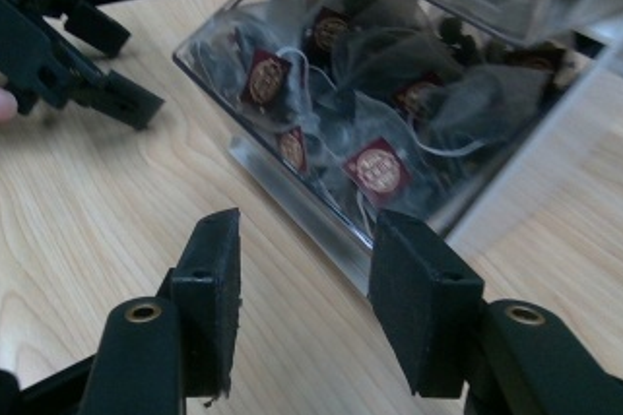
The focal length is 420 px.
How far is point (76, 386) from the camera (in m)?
0.066
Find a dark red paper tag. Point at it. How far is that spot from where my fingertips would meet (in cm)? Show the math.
Where the fingertips would meet: at (298, 251), depth ≈ 11.2 cm
Dark red paper tag: at (375, 169), depth ≈ 14.6 cm
Forward = object depth - fingertip depth = 14.6 - 11.2 = 3.4 cm
Right of the fingertips ≈ 2.9 cm
Down from the fingertips ≈ -2.6 cm
Total distance = √(forward² + right² + down²) = √(3.4² + 2.9² + (-2.6)²) = 5.2 cm
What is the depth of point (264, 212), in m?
0.231
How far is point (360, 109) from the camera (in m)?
0.154
